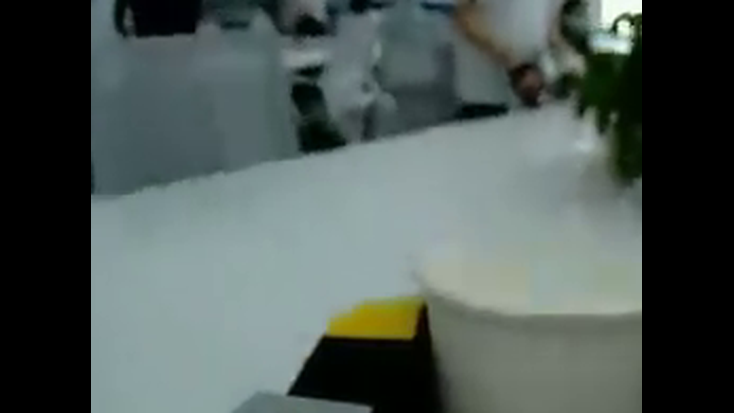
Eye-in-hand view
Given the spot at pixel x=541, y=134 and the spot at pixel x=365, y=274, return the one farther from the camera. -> the spot at pixel x=541, y=134
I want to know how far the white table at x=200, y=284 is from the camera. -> 0.515 meters
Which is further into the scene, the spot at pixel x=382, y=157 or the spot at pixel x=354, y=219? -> the spot at pixel x=382, y=157
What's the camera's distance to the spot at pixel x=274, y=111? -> 0.933 meters
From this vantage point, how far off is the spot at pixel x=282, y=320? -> 0.458 meters
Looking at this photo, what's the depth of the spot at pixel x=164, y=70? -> 0.797 meters
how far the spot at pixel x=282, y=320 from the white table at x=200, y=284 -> 0.128 meters
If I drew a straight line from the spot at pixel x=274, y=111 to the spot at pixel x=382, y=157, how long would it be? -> 0.251 meters
